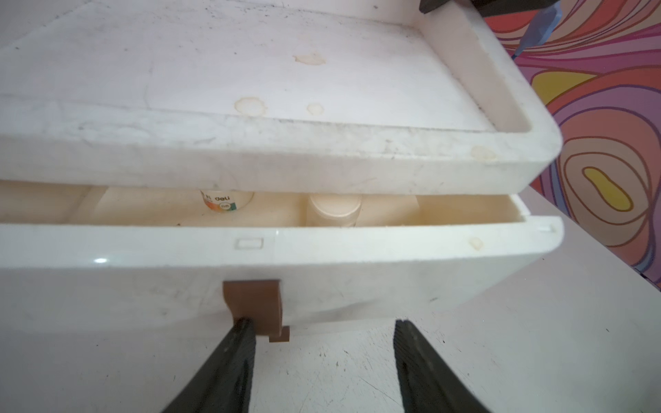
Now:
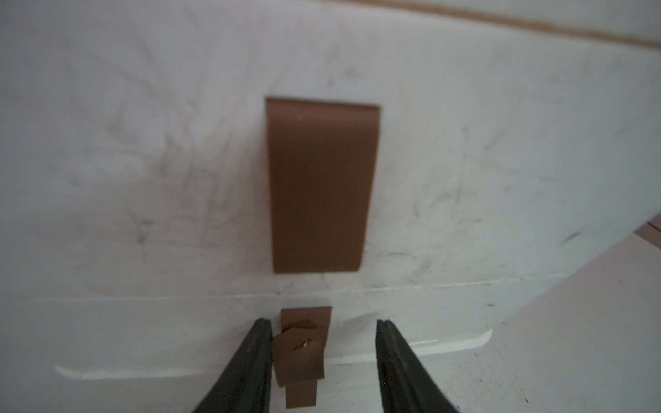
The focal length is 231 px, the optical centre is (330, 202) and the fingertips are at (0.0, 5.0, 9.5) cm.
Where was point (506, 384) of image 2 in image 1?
[431, 331]
